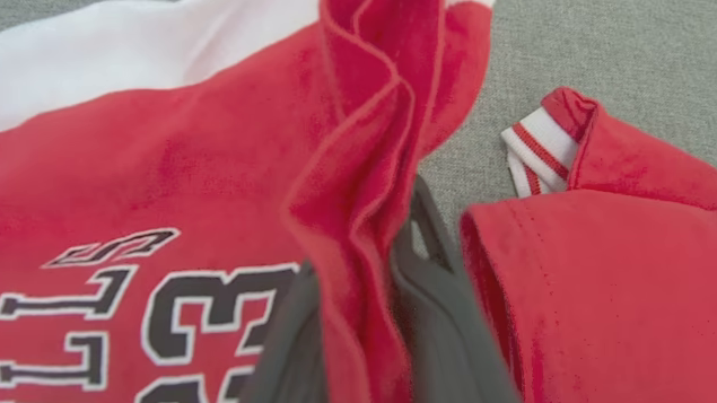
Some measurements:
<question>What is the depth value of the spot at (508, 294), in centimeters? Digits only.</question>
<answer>12.5</answer>
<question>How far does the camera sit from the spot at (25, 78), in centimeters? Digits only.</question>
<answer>14.4</answer>
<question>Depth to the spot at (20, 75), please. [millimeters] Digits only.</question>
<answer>144</answer>
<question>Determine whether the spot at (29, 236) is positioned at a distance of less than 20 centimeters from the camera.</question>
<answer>Yes.</answer>
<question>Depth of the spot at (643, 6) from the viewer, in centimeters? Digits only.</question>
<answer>22.2</answer>
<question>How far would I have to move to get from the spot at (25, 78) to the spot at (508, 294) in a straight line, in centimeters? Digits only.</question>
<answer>13.2</answer>
